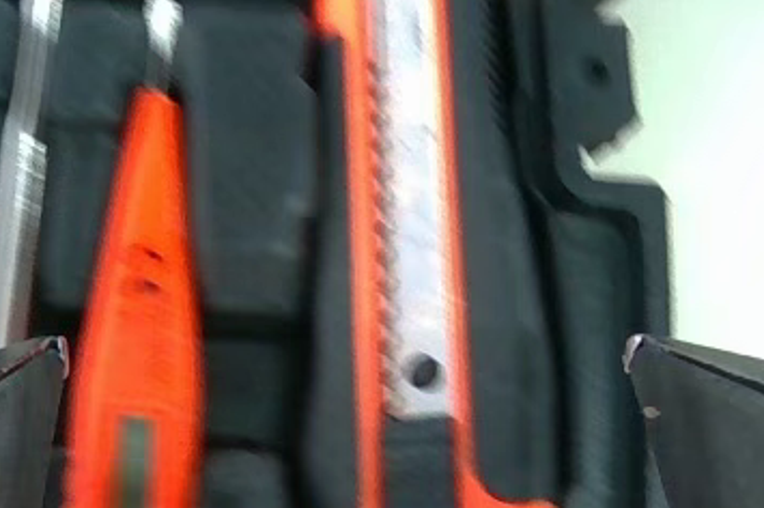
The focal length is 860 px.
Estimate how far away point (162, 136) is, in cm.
13.2
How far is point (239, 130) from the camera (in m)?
0.132
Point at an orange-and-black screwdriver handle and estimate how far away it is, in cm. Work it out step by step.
Location: (136, 422)
Edge pixels: (71, 396), (202, 404)
Size in the image = √((202 - 71)² + (404 - 396)²) = 131 px
True size ≈ 1.9 cm
Depth = focal length × true size / size in the image = 860 × 1.9 / 131 = 12.5 cm
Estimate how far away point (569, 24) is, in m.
0.135
